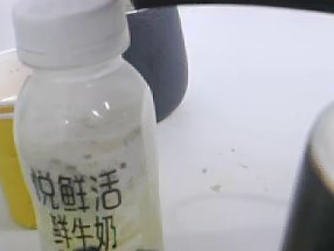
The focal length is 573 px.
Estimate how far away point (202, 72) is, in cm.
48.2
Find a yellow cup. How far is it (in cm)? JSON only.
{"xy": [3, 127], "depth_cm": 28.5}
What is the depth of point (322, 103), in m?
0.41
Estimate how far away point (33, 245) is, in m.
0.31
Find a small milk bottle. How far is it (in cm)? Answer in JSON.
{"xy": [85, 146], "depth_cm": 19.9}
